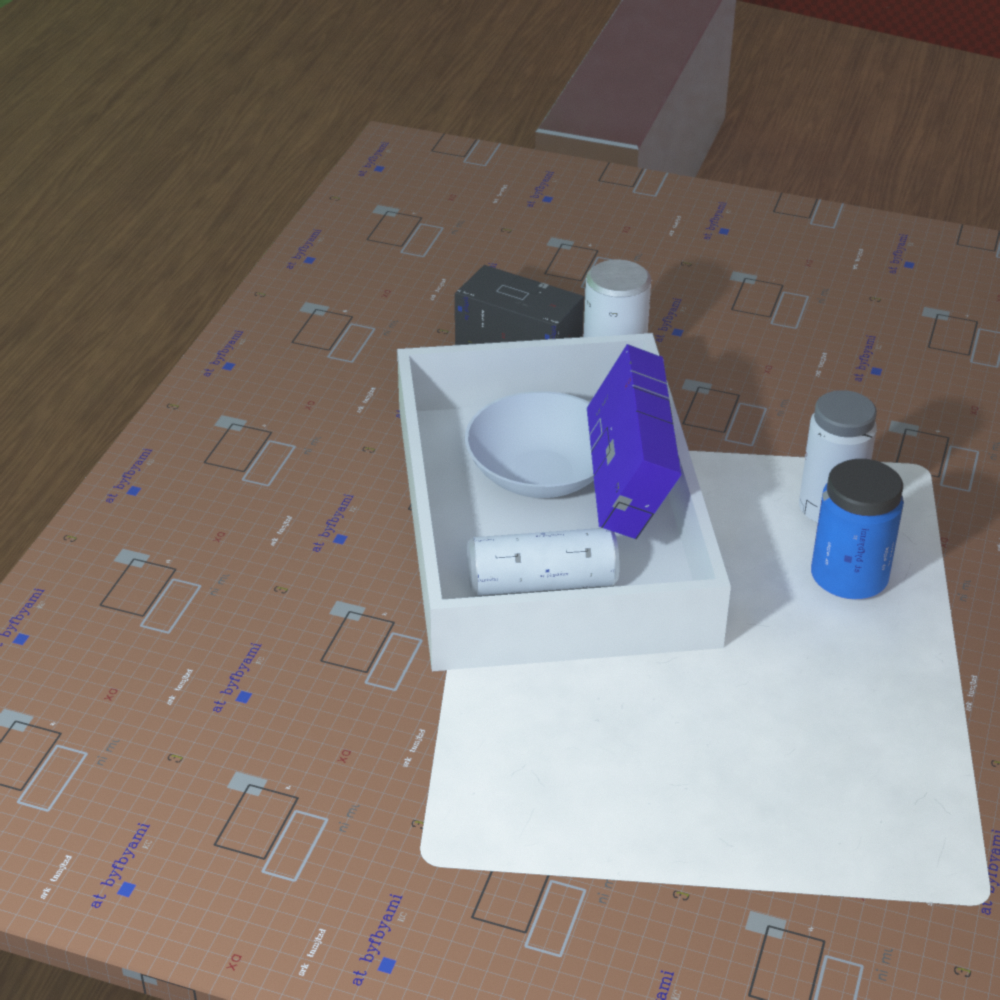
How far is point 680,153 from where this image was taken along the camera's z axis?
10.934 feet

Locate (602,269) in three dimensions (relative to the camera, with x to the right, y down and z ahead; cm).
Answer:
(10.5, -23.5, 189.0)

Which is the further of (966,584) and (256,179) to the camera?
(256,179)

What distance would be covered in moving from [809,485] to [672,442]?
6.48 inches

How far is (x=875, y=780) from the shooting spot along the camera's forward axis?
5.022 ft

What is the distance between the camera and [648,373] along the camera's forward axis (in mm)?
1738

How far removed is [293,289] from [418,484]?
464mm

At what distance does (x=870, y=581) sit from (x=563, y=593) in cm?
29.4

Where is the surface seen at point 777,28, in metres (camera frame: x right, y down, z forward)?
(0.601, -1.022, 4.015)

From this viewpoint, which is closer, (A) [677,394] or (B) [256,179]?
(A) [677,394]

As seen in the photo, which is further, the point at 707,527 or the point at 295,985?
the point at 707,527

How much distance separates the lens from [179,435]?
1875 millimetres

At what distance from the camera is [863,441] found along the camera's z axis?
1.71 meters

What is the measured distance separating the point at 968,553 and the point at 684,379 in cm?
36.8

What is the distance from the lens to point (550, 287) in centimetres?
194.9

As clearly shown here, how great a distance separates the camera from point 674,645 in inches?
64.48

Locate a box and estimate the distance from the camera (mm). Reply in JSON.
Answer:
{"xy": [632, 442], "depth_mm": 1667}

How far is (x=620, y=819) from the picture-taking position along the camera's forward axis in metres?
1.50
